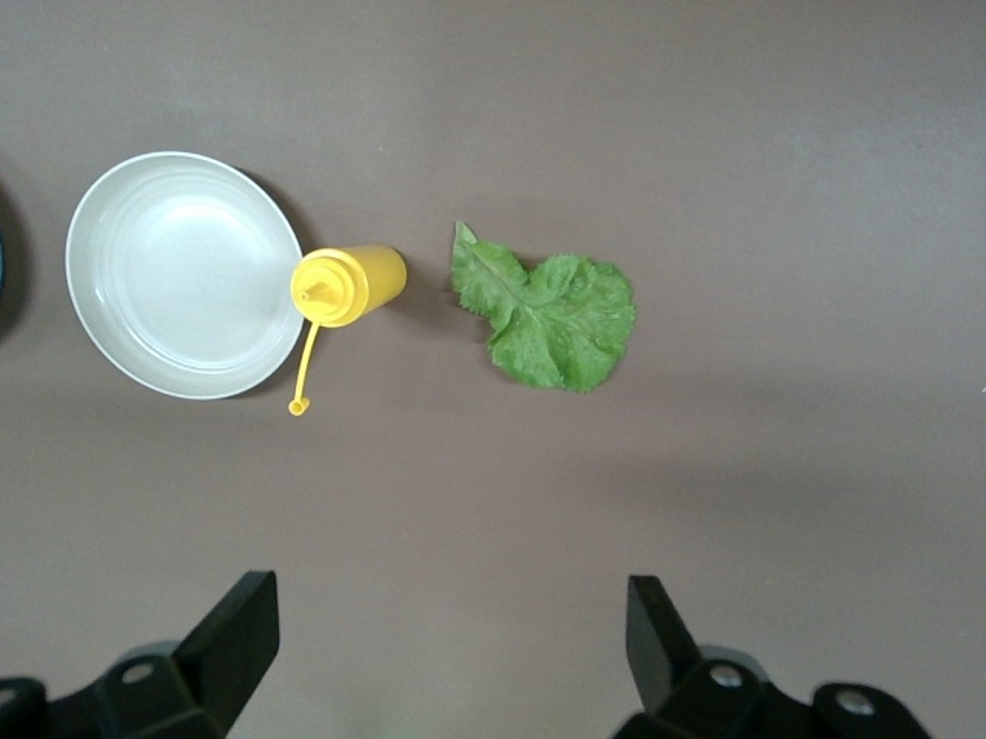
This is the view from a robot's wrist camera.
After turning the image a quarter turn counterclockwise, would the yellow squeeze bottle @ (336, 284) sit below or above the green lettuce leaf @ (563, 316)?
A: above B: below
B: below
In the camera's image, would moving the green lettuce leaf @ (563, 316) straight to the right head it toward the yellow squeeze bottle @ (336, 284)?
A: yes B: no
B: no
